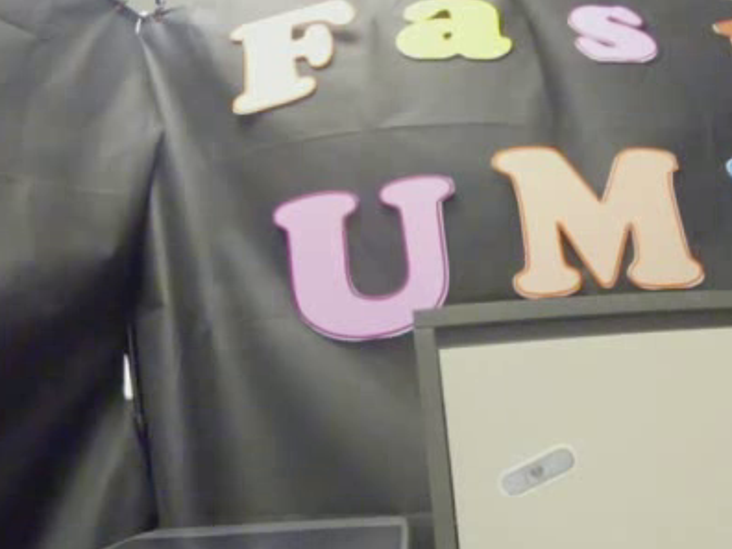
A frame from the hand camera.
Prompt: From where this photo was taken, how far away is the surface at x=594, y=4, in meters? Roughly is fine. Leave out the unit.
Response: 1.12

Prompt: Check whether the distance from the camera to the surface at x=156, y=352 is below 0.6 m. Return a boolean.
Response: False

